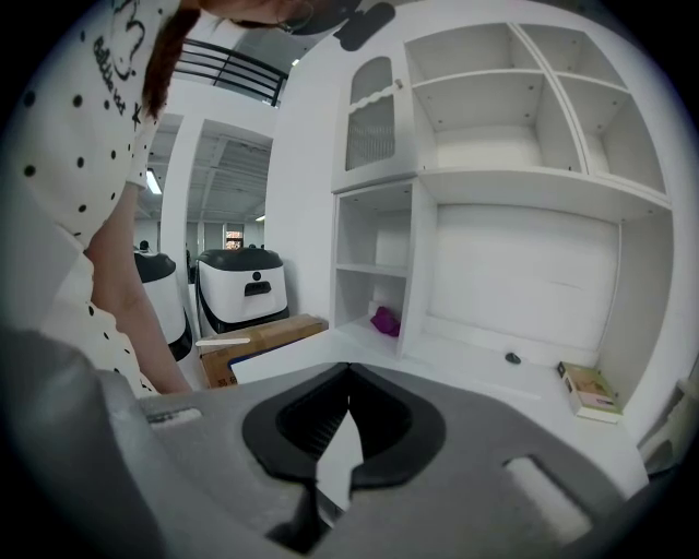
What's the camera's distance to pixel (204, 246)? about 178.0 inches
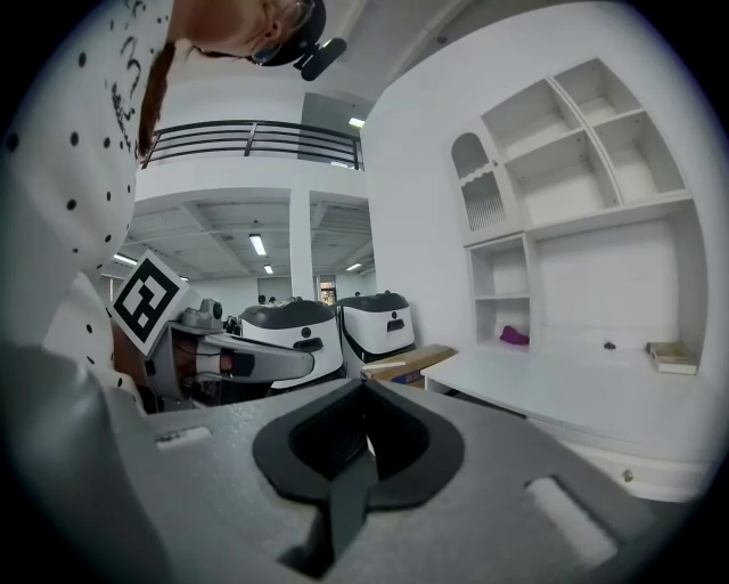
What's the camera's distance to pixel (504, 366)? about 19.9 inches
